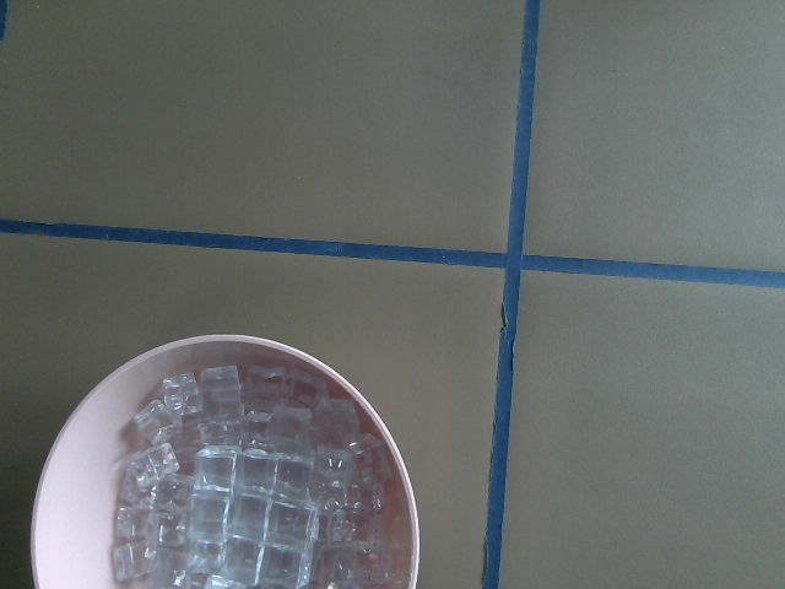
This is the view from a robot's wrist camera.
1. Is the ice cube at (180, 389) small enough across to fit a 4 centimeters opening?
Yep.
